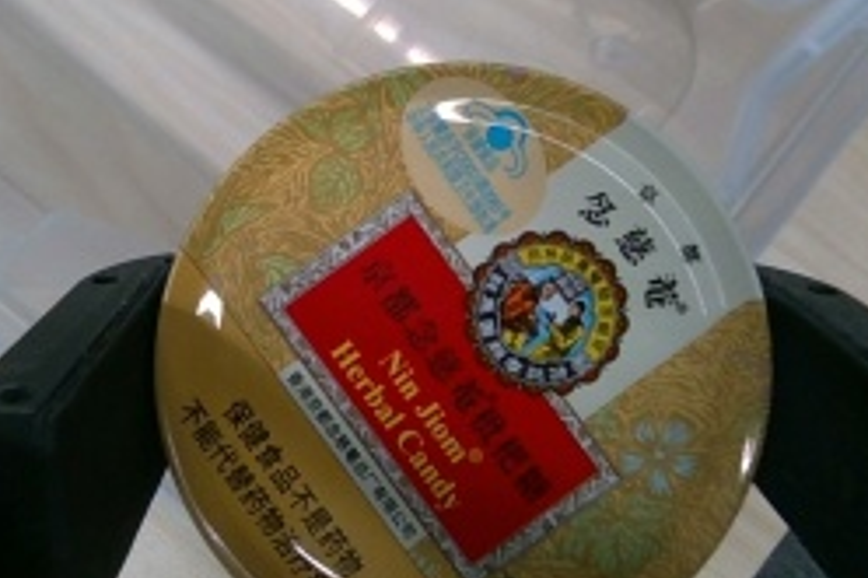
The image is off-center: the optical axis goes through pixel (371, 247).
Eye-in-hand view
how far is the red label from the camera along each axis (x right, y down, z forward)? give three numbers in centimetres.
(1.2, 2.0, 7.3)

